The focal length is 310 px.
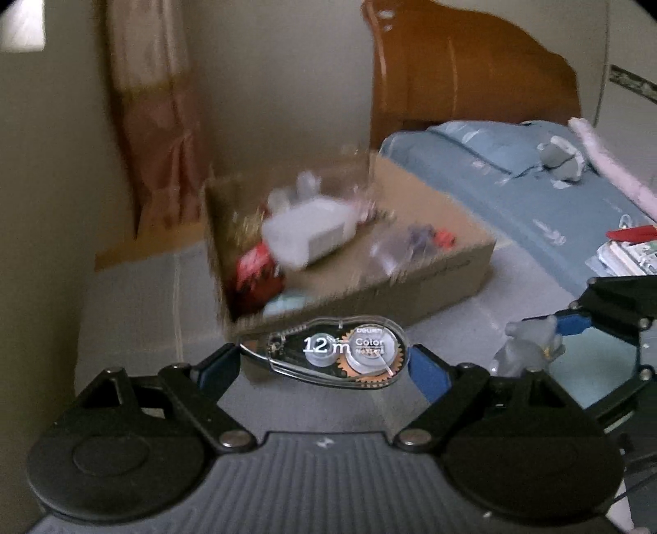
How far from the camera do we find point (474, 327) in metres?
0.275

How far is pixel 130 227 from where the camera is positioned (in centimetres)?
69.9

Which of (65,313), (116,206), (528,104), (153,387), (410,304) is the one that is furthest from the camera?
(528,104)

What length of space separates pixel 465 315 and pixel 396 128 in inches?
39.61

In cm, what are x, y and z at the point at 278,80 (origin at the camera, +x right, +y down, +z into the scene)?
(-17.4, -73.3, 96.3)

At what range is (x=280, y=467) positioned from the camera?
0.167 feet

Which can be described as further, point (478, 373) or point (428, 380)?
point (428, 380)

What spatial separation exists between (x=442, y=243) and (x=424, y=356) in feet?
0.667

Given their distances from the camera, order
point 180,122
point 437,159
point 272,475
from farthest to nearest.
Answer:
point 437,159 > point 180,122 > point 272,475

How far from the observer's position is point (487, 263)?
0.881ft

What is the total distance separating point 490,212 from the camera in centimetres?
69.2

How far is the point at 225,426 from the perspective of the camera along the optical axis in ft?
0.211

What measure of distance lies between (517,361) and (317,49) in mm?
1206

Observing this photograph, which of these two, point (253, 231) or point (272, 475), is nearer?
point (272, 475)

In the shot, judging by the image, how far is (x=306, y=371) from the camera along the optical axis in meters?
0.133

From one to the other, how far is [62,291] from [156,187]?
53.4 cm

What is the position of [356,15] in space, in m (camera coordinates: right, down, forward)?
(0.122, -1.012, 0.858)

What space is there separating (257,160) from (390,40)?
0.714 metres

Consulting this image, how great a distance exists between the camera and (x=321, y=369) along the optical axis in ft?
0.438

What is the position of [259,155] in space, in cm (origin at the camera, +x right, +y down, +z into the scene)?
(-26.2, -48.5, 113.3)

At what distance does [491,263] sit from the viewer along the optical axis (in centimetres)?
34.5

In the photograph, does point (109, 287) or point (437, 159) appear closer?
point (109, 287)

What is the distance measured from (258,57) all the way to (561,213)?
44.02 inches
